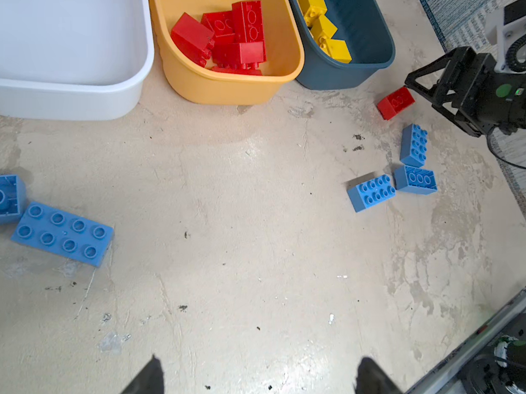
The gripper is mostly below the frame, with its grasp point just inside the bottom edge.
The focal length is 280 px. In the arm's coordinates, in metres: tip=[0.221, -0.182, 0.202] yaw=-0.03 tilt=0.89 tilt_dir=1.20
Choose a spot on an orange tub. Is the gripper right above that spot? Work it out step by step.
Orange tub: at (235, 90)
Going straight down, the gripper lands at: (175, 340)
Error right in the image ≈ 0.033 m
Error up in the image ≈ 0.234 m
Image right, in the arm's axes = (cos(yaw), sin(yaw)) = (cos(-0.03), sin(-0.03)) = (1.000, -0.030)
Image up, in the arm's axes = (-sin(yaw), cos(yaw)) = (0.030, 1.000)
Move = error right * image right + error up * image up = 0.033 * (1.000, -0.030) + 0.234 * (0.030, 1.000) = (0.040, 0.233) m
Target = tip + move = (0.221, -0.182) + (0.040, 0.233) = (0.261, 0.051) m
Distance to move = sqrt(0.040^2 + 0.233^2) = 0.236 m
Lined up (within 0.02 m)? 0.236 >= 0.02, so no
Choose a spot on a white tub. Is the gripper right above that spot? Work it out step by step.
White tub: at (45, 99)
Going straight down, the gripper lands at: (175, 340)
Error right in the image ≈ -0.123 m
Error up in the image ≈ 0.170 m
Image right, in the arm's axes = (cos(yaw), sin(yaw)) = (cos(-0.03), sin(-0.03)) = (1.000, -0.030)
Image up, in the arm's axes = (-sin(yaw), cos(yaw)) = (0.030, 1.000)
Move = error right * image right + error up * image up = -0.123 * (1.000, -0.030) + 0.170 * (0.030, 1.000) = (-0.118, 0.174) m
Target = tip + move = (0.221, -0.182) + (-0.118, 0.174) = (0.103, -0.008) m
Distance to move = sqrt((-0.118)^2 + 0.174^2) = 0.210 m
Lined up (within 0.02 m)? 0.210 >= 0.02, so no
